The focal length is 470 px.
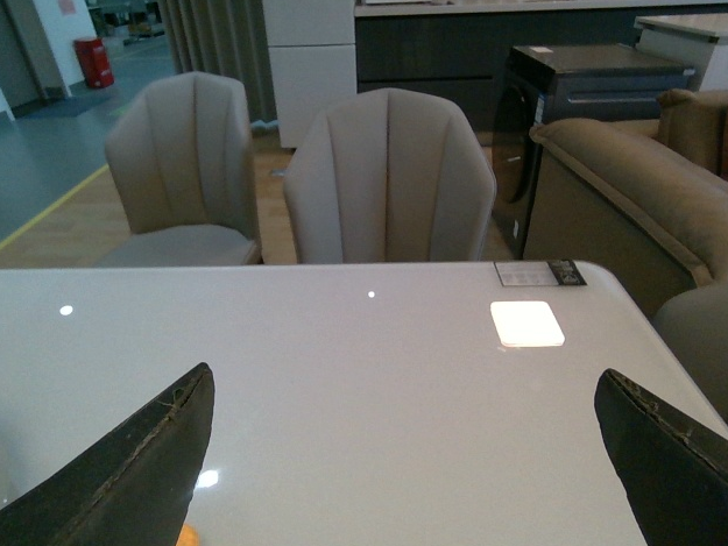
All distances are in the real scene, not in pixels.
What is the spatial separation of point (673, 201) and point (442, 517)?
3.335 feet

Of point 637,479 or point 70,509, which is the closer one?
point 70,509

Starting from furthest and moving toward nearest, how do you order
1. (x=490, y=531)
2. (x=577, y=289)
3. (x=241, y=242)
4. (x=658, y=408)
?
(x=241, y=242) > (x=577, y=289) > (x=490, y=531) > (x=658, y=408)

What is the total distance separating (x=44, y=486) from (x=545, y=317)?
72.6 cm

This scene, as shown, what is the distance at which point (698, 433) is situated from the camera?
7.7 cm

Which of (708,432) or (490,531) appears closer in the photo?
(708,432)

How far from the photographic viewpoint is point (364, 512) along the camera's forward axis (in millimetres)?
453

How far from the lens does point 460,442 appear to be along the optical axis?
1.708ft

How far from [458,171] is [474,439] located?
23.86 inches

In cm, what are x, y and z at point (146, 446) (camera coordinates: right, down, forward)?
(-3.5, 2.8, 7.4)

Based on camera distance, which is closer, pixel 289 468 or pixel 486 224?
pixel 289 468

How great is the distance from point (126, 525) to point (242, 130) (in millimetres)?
1345

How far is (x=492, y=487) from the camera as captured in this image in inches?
18.64

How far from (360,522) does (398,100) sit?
836mm

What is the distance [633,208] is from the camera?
1.217 metres

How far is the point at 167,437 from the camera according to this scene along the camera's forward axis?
7.9cm

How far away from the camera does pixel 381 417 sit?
555 millimetres

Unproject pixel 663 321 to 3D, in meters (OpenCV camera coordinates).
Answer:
(0.446, 0.073, 0.683)

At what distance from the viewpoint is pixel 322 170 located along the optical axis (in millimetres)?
998

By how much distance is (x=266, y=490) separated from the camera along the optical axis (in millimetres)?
474

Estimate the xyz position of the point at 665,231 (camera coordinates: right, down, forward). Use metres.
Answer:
(0.727, -0.101, 1.106)

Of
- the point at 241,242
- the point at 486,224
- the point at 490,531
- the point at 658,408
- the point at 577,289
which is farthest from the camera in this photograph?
the point at 241,242

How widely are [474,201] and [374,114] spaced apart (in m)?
0.290
